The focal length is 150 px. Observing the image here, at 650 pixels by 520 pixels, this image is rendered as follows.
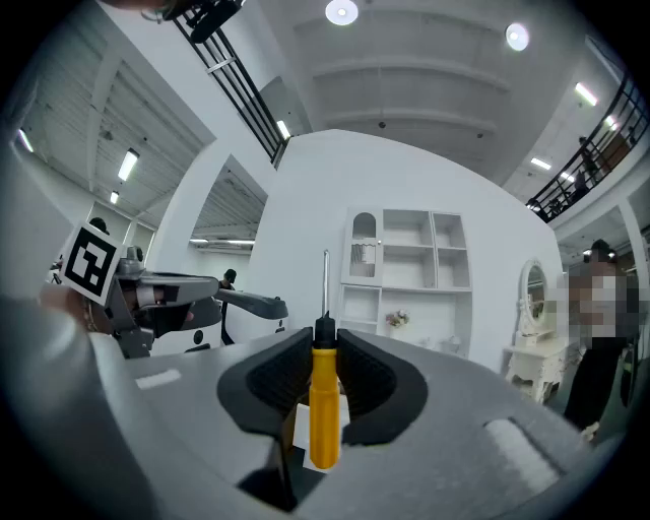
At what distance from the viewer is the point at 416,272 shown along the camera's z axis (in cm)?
117.4

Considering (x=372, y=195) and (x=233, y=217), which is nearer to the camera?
(x=372, y=195)

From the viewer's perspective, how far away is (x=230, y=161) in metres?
1.342

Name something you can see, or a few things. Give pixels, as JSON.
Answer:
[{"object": "screwdriver", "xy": [323, 407]}]

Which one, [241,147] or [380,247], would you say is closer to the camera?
[380,247]

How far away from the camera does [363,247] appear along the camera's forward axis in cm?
110.8

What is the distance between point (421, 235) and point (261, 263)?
1622 mm

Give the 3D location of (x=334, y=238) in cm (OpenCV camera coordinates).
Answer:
(8.9, -18.0, 145.9)

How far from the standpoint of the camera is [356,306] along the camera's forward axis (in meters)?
1.231

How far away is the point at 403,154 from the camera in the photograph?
1543 mm

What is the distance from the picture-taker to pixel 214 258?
4.745 meters

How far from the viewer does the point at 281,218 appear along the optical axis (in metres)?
1.711

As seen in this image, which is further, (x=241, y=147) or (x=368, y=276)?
(x=241, y=147)

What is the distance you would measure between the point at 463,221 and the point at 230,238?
15.781 ft

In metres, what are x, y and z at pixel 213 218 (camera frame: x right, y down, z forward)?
(-2.703, -0.924, 3.192)

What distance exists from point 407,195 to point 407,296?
38.69 inches

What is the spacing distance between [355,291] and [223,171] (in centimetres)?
200.1

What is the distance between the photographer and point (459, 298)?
3.142 ft
